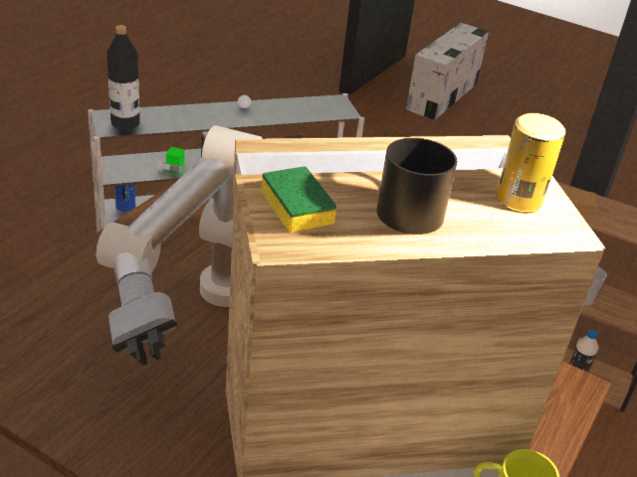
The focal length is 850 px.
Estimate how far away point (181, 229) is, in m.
1.783
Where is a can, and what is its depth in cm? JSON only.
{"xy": [530, 162], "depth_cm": 111.2}
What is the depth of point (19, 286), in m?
1.592
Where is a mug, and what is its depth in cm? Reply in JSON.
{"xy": [413, 191], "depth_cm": 105.8}
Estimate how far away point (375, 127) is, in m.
4.152
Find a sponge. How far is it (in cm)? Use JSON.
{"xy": [298, 199], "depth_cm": 108.2}
